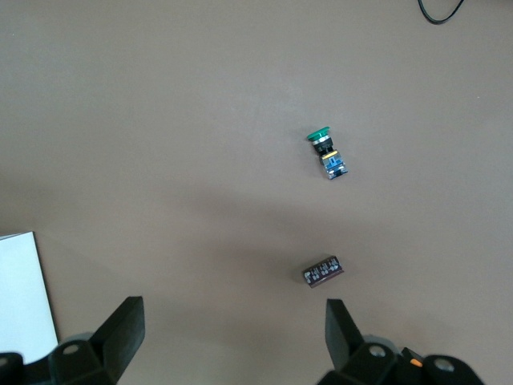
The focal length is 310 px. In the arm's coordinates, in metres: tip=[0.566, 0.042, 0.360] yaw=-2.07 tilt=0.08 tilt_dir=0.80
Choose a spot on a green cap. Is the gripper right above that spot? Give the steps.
Green cap: at (321, 132)
Where the gripper would land: (267, 208)
Error right in the picture ~ 0.086 m
Error up in the picture ~ 0.122 m
Picture right, in the arm's axes = (cos(yaw), sin(yaw)) = (cos(-2.07), sin(-2.07)) = (-0.479, -0.878)
Picture up, in the arm's axes = (-sin(yaw), cos(yaw)) = (0.878, -0.479)
Move = error right * picture right + error up * picture up = 0.086 * (-0.479, -0.878) + 0.122 * (0.878, -0.479) = (0.066, -0.134) m
Goal = tip + move = (0.566, 0.042) + (0.066, -0.134) = (0.632, -0.092) m
Distance to move = sqrt(0.066**2 + (-0.134)**2) = 0.149 m
Lined up (within 0.02 m)? 0.149 >= 0.02, so no
